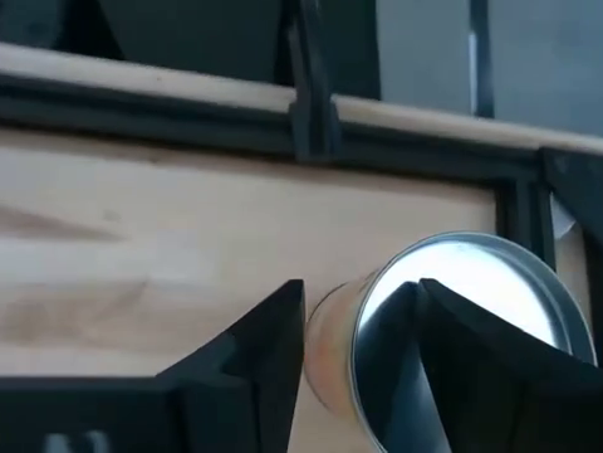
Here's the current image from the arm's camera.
Q1. In gripper-forward terms, how far away is the can from the tips?
A1. 0.014 metres.

Q2. To get the tool pointing straight at the can, which way do I go and by how much?
A2. 0.038 metres right, 0.003 metres up.

